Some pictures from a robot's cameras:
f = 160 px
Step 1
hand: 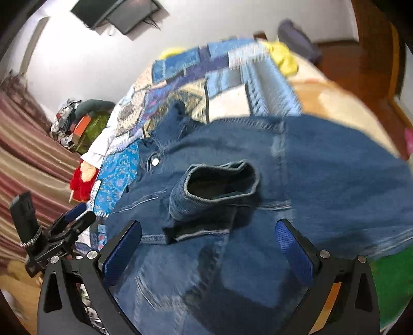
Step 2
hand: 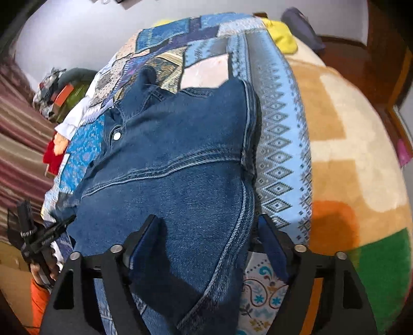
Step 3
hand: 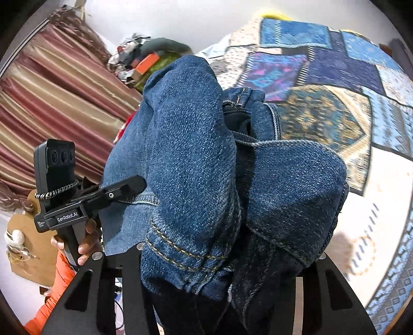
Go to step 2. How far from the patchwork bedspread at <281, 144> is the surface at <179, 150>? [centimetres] 9.5cm
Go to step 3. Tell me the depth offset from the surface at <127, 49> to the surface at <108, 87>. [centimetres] It's 26.7cm farther away.
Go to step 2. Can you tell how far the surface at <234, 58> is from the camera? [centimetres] Close to 19.8cm.
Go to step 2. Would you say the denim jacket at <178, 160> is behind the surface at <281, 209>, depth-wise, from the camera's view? Yes.
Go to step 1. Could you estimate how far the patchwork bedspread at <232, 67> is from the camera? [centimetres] About 36.2cm.
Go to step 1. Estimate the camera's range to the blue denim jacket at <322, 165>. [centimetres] Depth: 14.2cm.
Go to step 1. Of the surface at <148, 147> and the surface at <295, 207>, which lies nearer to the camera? Looks like the surface at <295, 207>.
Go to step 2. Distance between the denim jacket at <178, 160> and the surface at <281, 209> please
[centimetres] Roughly 9.7cm.
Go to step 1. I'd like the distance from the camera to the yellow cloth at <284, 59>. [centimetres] Roughly 30.2cm from the viewpoint.
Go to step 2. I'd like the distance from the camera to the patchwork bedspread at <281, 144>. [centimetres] The depth is 13.4cm.
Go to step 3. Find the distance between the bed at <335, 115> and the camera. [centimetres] I'd estimate 17.9cm.
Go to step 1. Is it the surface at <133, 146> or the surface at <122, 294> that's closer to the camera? The surface at <122, 294>, by the look of it.
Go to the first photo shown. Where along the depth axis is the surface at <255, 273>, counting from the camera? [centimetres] Estimated at 12.0cm.
